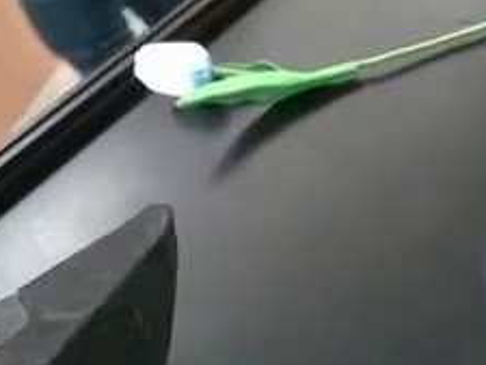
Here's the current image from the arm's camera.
Input: I'm wondering whether the white bud is less wide than 20 mm.
Output: No.
Input: How far into the scene is the white bud, counting from the camera? Reply in plain English.
Output: I'd estimate 427 mm.
Input: I need the length of the white bud. Reply in plain English.
Output: It comes to about 49 mm.
